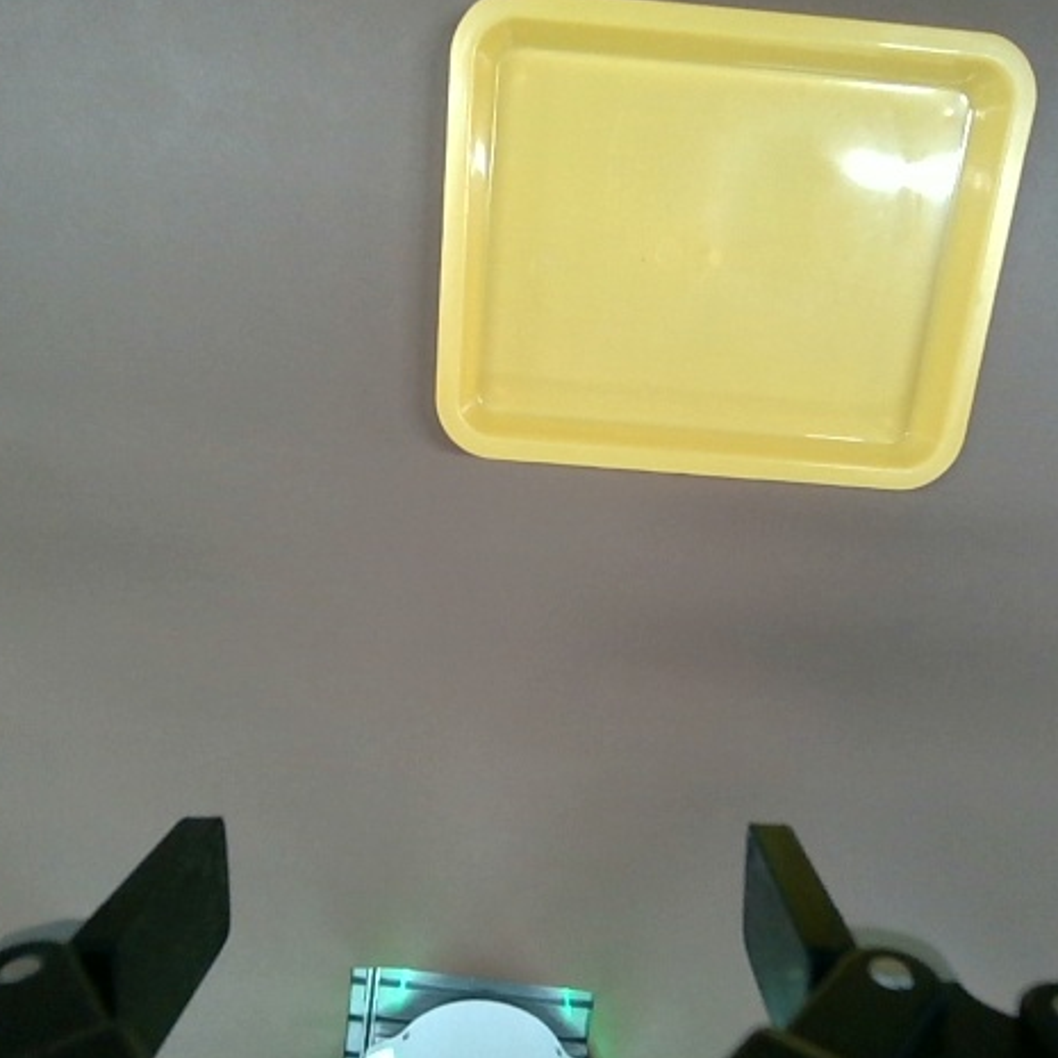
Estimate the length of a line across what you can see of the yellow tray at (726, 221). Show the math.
True size ≈ 33.5 cm
Edges: (444, 218), (997, 266)
Apparent size = √((997 − 444)² + (266 − 218)²) = 555 px
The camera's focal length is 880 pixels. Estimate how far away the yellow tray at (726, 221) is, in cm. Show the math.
Depth = focal length × true size / apparent size = 880 × 33.5 / 555 = 53.1 cm
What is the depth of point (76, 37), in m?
0.509
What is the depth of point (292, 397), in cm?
57.1
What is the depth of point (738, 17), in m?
0.488
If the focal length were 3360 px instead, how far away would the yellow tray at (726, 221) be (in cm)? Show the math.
Depth = focal length × true size / apparent size = 3360 × 33.5 / 555 = 202.8 cm
